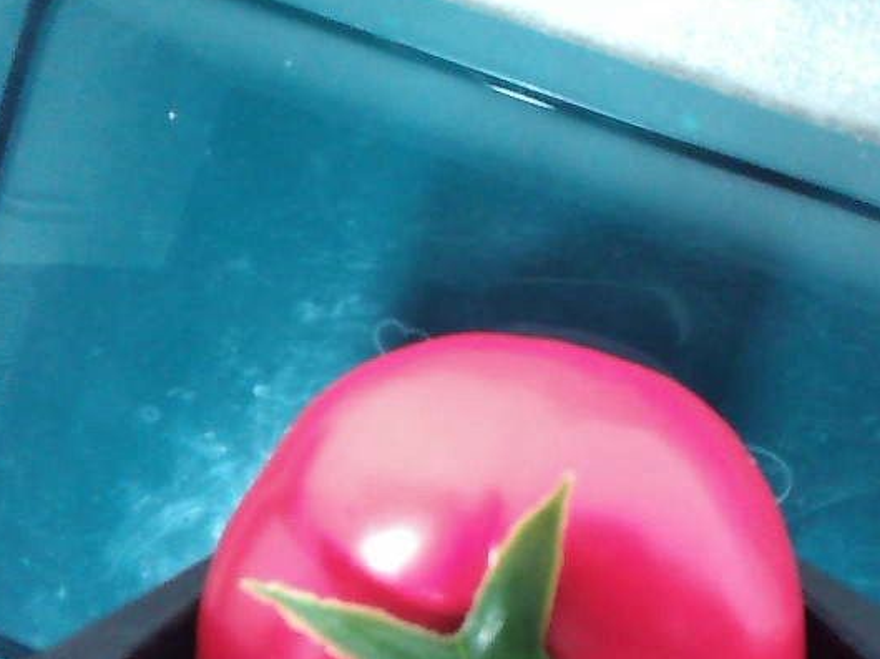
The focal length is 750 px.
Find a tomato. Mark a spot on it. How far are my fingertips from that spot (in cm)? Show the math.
Where the fingertips would meet: pixel (502, 558), depth ≈ 12.3 cm
Tomato: pixel (386, 503), depth ≈ 8.8 cm
Ahead = object depth - fingertip depth = 8.8 - 12.3 = -3.5 cm
Right of the fingertips ≈ -1.4 cm
Down from the fingertips ≈ -1.5 cm
Straight-line distance = sqrt(ahead^2 + right^2 + down^2) = sqrt((-3.5)^2 + (-1.4)^2 + (-1.5)^2) = 4.1 cm
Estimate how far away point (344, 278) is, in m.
0.14
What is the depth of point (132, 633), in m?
0.09
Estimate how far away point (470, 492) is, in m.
0.09
